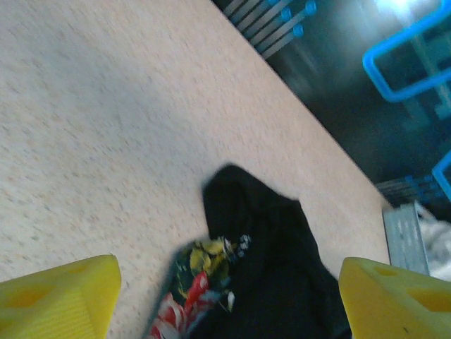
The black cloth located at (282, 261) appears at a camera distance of 35.3 centimeters.
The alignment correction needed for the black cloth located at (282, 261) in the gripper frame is 6.8 centimeters right and 19.4 centimeters down.
